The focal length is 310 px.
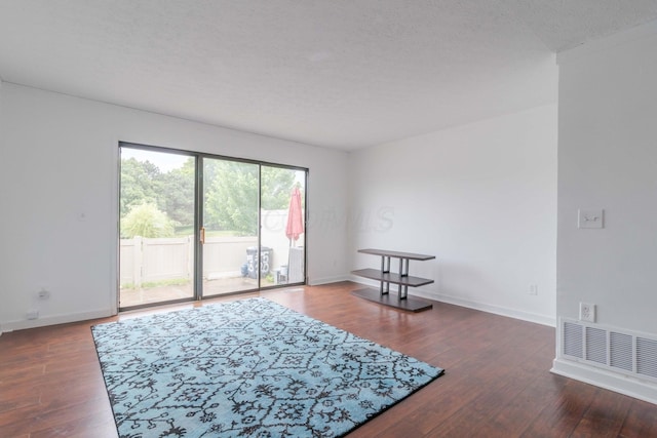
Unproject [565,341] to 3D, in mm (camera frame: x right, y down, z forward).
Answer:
(1930, 996, 2518)

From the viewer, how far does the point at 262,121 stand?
4453 mm

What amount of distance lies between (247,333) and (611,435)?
2.93 meters

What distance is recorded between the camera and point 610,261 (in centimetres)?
231

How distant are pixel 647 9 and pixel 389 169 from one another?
12.4ft

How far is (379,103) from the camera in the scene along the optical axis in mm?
3717

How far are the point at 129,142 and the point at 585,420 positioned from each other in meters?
5.22

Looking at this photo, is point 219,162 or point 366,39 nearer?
point 366,39

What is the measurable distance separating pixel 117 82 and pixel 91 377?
2819 millimetres

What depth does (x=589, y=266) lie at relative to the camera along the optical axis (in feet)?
7.88

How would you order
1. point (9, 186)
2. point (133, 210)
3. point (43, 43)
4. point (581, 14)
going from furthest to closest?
point (133, 210) > point (9, 186) > point (43, 43) > point (581, 14)

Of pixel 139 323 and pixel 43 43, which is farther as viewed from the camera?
pixel 139 323

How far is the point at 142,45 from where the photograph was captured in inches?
99.0

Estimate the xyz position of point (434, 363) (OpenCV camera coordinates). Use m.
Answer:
(0.92, 1.26, 2.69)

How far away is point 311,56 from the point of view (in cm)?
267

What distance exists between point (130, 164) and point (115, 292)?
169cm

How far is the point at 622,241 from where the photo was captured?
2262 millimetres

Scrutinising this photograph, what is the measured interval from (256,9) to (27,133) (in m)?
3.20

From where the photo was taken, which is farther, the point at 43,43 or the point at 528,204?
the point at 528,204

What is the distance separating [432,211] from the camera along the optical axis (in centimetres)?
495

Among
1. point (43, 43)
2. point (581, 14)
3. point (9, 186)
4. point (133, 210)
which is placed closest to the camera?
point (581, 14)

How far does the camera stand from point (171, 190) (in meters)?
4.41

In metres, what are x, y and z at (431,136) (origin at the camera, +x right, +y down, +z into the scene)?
(1.67, -1.33, 5.00)
